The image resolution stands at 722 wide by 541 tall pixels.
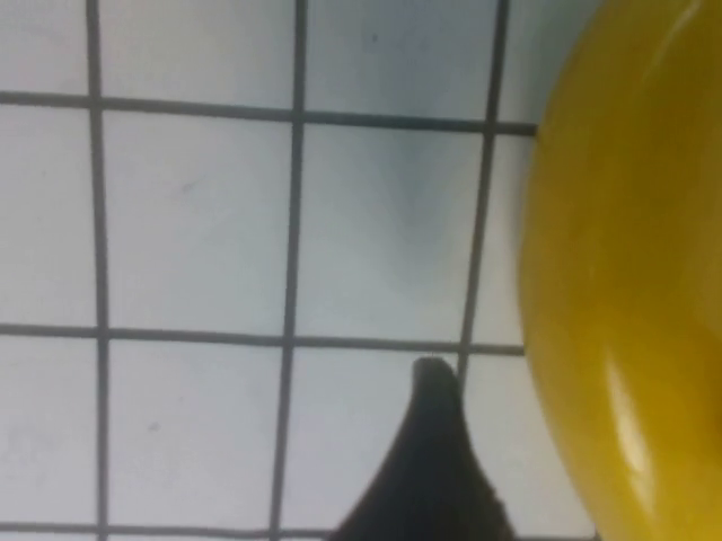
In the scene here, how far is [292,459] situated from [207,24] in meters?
0.10

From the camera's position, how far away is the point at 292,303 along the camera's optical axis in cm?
15.6

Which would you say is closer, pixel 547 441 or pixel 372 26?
pixel 372 26

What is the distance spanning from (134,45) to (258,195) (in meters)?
0.04

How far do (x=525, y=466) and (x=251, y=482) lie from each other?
6.7 cm

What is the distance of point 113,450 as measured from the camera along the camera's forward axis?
0.530 feet

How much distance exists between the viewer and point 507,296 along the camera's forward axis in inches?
6.25

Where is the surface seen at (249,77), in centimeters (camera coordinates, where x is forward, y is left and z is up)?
(14.4, 2.3, 4.4)

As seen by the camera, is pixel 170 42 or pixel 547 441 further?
pixel 547 441

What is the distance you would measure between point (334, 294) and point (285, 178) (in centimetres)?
2.8

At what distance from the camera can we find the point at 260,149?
0.15 m

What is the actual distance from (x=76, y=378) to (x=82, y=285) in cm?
2.2

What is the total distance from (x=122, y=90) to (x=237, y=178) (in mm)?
29

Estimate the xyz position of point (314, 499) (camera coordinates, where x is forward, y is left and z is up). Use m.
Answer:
(0.168, 0.011, -0.052)

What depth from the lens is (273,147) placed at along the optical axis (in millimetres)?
147

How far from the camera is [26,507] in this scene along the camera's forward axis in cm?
16.4

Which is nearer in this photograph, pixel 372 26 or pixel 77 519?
pixel 372 26

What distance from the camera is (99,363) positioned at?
15.6 cm

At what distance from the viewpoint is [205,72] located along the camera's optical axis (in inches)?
5.64

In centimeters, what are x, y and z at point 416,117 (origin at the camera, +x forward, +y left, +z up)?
(14.8, -1.3, 3.6)

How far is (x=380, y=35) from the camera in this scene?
0.475 feet
